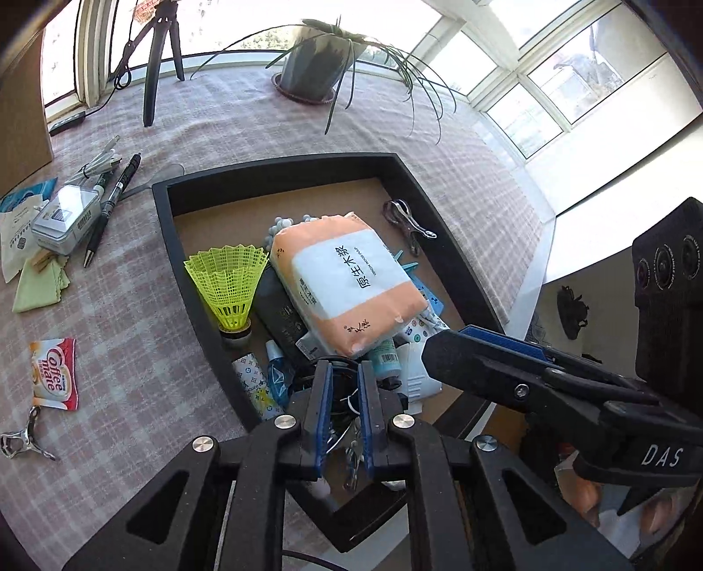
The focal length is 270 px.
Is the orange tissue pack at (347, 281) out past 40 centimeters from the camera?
No
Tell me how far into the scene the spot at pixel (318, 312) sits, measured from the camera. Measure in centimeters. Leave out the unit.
18.2
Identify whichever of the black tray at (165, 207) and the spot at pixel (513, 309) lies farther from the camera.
spot at pixel (513, 309)
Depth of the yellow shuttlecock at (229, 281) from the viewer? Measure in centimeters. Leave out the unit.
18.0
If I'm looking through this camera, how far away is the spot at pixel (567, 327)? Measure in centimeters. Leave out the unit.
94.2
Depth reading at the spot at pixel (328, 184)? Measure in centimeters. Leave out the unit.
33.0
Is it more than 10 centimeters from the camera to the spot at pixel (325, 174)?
Yes
